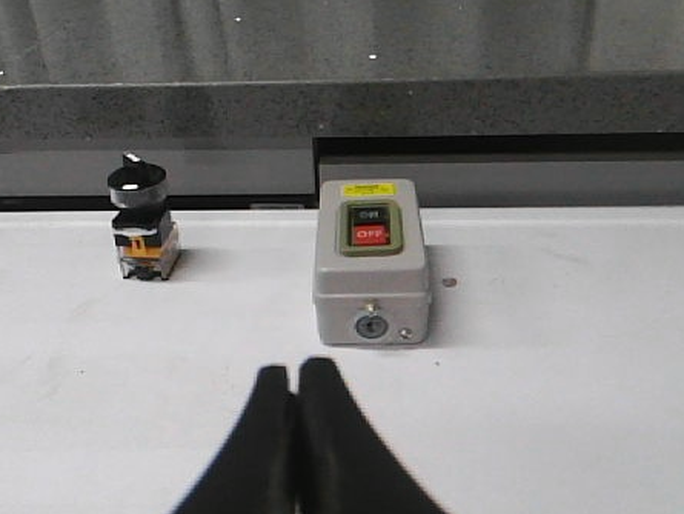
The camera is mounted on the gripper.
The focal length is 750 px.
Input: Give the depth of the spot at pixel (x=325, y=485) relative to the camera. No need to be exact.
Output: 81 mm.
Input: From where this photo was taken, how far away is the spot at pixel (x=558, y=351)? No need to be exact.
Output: 396 mm.
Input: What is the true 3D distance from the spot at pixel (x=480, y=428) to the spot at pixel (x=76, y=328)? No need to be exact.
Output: 224 mm.
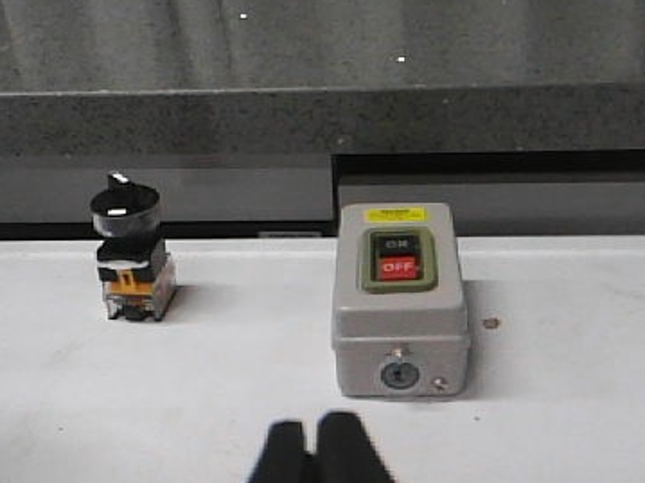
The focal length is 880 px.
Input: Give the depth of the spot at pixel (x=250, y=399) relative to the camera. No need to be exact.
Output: 402 mm.
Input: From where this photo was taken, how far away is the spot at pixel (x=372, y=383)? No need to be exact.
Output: 390 mm.
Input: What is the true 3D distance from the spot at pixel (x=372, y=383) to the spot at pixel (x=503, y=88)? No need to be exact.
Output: 180 mm.
